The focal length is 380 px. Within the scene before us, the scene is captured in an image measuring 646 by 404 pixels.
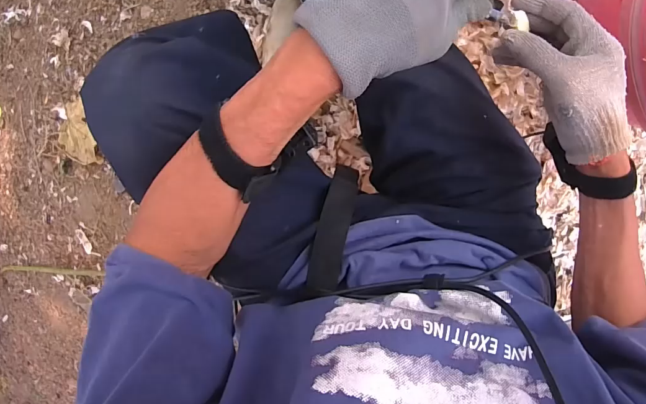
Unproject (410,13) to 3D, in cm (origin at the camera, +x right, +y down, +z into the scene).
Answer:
(5.0, -10.9, 20.0)

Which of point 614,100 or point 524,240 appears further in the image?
point 524,240

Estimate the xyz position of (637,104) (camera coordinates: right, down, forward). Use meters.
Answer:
(0.397, -0.114, 0.353)

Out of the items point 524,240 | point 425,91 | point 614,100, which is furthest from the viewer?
point 524,240

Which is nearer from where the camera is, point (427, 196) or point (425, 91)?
point (425, 91)

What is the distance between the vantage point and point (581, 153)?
256mm

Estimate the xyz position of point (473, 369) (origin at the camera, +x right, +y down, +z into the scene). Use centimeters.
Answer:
(9.7, 11.6, 22.6)

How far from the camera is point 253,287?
1.347 ft

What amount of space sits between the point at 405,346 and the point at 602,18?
49.9 centimetres

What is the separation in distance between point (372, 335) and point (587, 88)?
23.7 centimetres

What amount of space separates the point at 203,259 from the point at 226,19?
37.2 centimetres

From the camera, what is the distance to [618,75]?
22.2 cm

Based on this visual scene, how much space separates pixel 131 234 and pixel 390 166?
0.877ft

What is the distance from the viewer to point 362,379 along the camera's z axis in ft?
0.67

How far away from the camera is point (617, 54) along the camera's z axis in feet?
0.72

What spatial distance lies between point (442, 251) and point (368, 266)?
7.3 centimetres

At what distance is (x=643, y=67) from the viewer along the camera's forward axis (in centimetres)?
31.2

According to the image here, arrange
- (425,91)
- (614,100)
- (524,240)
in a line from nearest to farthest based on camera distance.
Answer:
(614,100)
(425,91)
(524,240)

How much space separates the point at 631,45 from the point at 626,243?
260 mm

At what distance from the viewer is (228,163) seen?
0.25 metres

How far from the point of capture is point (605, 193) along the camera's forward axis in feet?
0.85

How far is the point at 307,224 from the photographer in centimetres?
39.4
